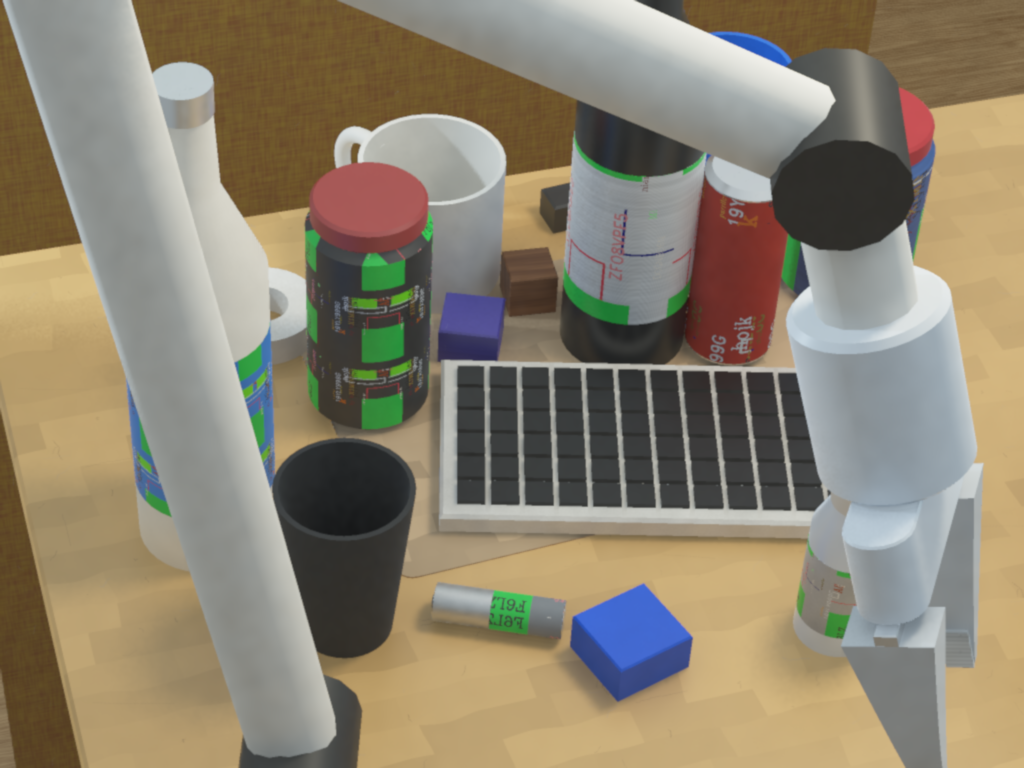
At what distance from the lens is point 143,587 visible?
51.36 inches

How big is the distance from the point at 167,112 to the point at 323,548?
232 mm

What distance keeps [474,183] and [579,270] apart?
0.129 metres

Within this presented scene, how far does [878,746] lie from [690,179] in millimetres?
335

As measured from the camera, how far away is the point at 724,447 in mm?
1378

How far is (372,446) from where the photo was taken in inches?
49.06

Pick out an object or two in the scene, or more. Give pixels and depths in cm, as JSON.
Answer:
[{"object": "block", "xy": [471, 328], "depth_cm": 143.0}, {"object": "can", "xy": [734, 267], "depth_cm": 139.7}]

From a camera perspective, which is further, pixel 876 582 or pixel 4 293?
pixel 4 293

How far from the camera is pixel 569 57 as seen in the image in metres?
0.857

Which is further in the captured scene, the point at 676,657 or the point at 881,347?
the point at 676,657

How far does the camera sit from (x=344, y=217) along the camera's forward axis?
130.6cm

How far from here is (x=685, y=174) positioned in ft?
4.436

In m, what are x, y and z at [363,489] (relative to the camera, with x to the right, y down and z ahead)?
(-0.078, 0.055, 1.265)

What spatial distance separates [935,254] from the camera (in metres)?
1.542

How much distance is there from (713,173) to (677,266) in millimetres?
61

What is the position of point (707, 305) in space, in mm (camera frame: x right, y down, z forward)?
(116, -46, 1425)

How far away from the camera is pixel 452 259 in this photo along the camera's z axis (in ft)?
4.759
